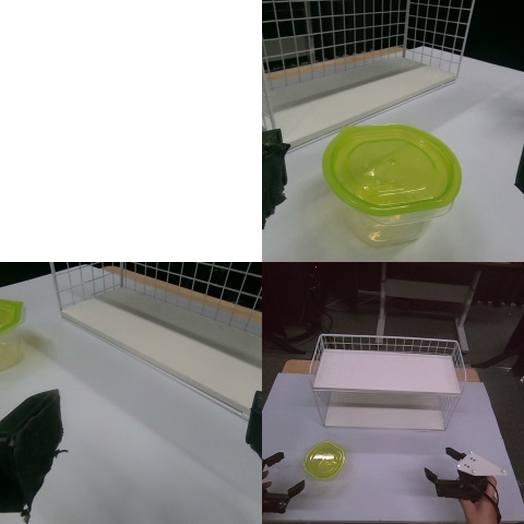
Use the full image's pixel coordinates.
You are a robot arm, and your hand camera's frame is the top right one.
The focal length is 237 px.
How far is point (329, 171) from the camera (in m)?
0.165
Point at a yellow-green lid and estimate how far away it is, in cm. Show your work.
Position in the image: (392, 177)
Edge pixels: (323, 173), (459, 166)
Size in the image = √((459 - 323)² + (173 - 166)²) = 136 px
Real size ≈ 10.0 cm
Distance from the camera = focal length × real size / size in the image = 237 × 10.0 / 136 = 17.4 cm
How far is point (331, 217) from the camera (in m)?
0.207
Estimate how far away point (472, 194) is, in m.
0.239
